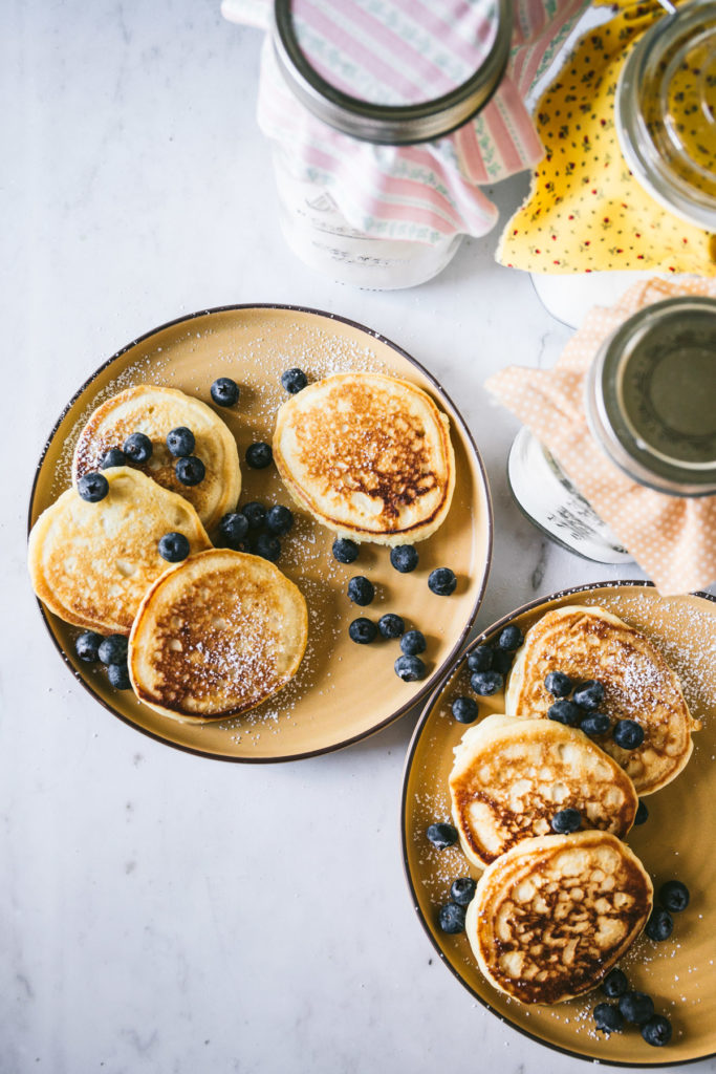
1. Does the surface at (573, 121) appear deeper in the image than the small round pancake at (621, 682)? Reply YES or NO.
NO.
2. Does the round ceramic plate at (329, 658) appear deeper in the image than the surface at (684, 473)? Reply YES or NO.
YES.
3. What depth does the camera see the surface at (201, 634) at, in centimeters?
Around 62.1 centimeters.
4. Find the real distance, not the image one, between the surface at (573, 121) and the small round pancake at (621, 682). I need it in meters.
Around 0.290 meters.
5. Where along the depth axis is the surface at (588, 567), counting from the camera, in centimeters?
Around 68.1 centimeters.
